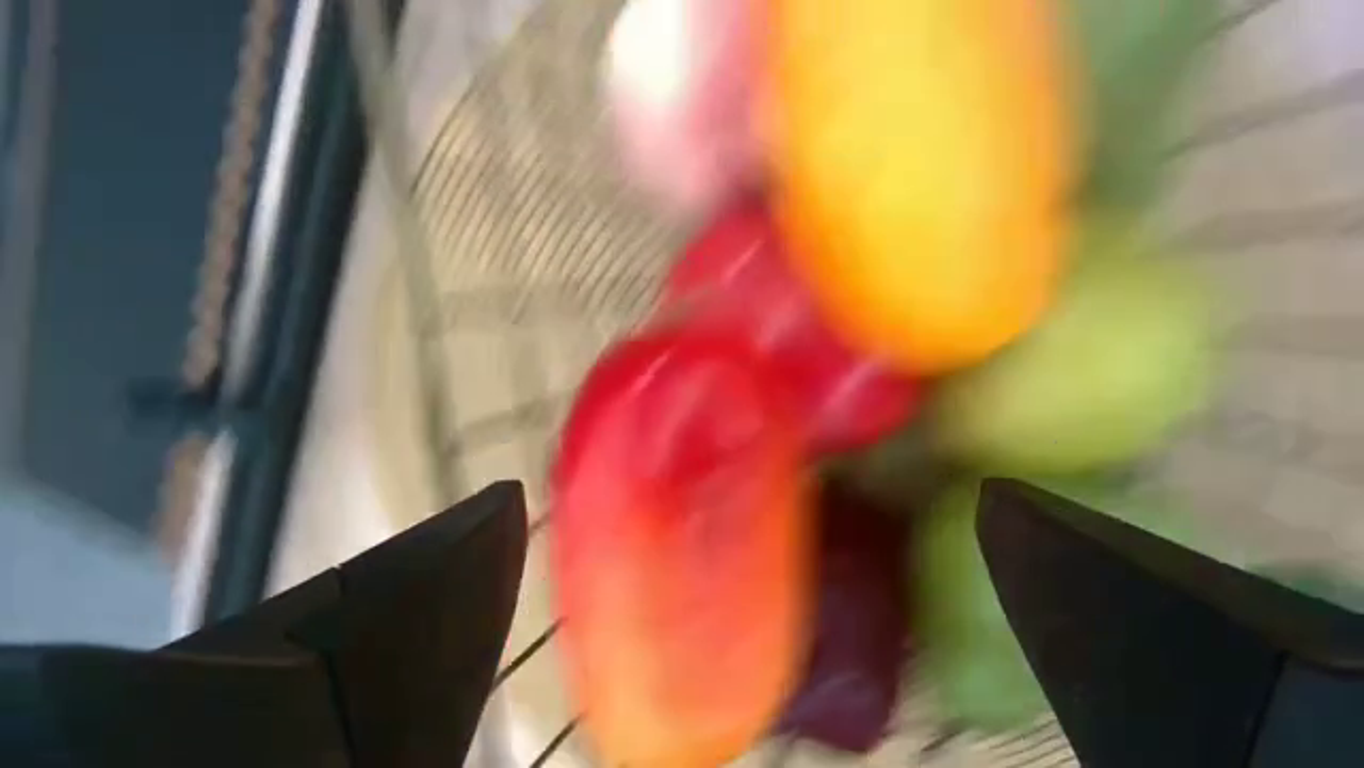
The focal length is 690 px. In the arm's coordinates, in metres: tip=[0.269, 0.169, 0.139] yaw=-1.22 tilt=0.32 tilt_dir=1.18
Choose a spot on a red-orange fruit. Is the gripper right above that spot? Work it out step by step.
Red-orange fruit: pixel (663, 532)
Going straight down, the gripper lands at: (774, 467)
Gap right in the picture ≈ -0.022 m
Gap up in the picture ≈ -0.013 m
Picture right, in the arm's axes = (cos(yaw), sin(yaw)) = (cos(-1.22), sin(-1.22)) = (0.344, -0.939)
Picture up, in the arm's axes = (-sin(yaw), cos(yaw)) = (0.939, 0.344)
Move = gap right × picture right + gap up × picture up = -0.022 × (0.344, -0.939) + (-0.013) × (0.939, 0.344) = (-0.020, 0.016) m
Goal = tip + move = (0.269, 0.169) + (-0.020, 0.016) = (0.249, 0.185) m
Distance to move = √((-0.020)² + 0.016²) = 0.026 m
Lined up (within 0.02 m)? 0.026 ≥ 0.02, so no
